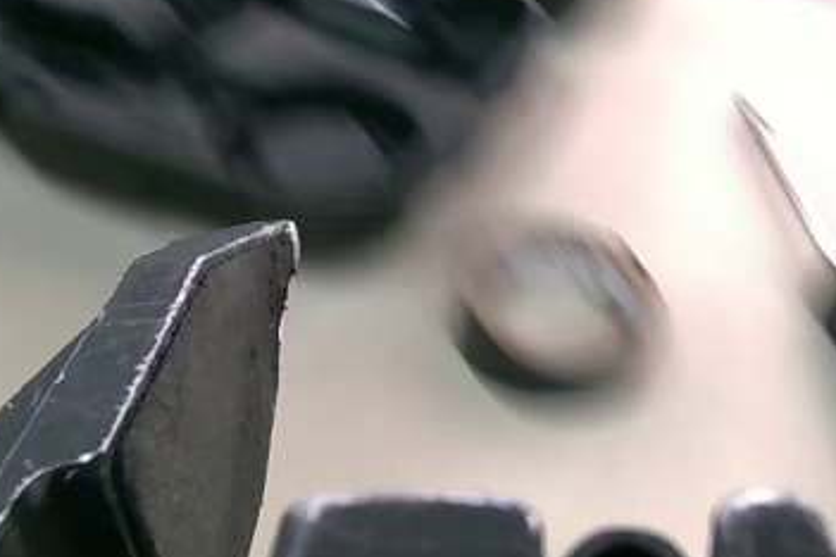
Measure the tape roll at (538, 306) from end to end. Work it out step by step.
Physical size ≈ 4.9 cm
Endpoints: (458, 294), (660, 325)
Size in pixels = √((660 - 458)² + (325 - 294)²) = 204 px
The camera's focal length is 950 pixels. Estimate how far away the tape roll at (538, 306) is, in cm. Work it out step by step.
Distance = focal length × physical size / size in pixels = 950 × 4.9 / 204 = 22.8 cm
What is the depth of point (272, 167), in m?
0.231
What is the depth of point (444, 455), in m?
0.204
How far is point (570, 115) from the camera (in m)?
0.306
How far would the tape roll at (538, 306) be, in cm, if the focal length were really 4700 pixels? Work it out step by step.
Distance = focal length × physical size / size in pixels = 4700 × 4.9 / 204 = 112.9 cm
